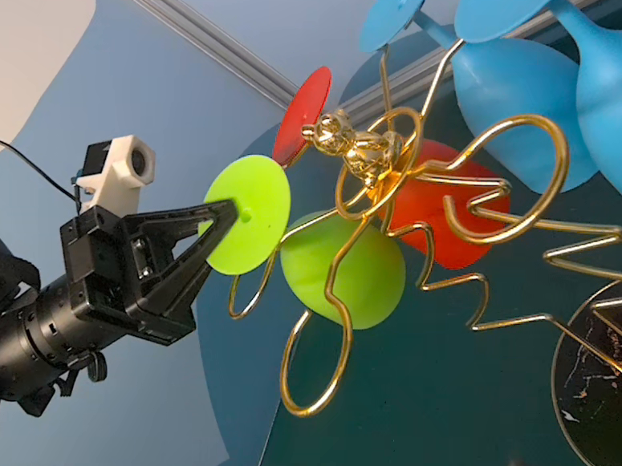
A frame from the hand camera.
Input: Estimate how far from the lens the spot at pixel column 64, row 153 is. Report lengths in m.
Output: 0.775 meters or so.
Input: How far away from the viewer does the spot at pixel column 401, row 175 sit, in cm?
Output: It's roughly 28.6 centimeters from the lens.
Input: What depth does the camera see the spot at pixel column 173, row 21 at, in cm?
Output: 86.9 centimeters or so.
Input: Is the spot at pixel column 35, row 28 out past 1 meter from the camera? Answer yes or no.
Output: No
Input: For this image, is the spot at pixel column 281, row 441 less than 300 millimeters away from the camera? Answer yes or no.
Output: No
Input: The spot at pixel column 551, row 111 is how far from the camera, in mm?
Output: It's 350 millimeters away.
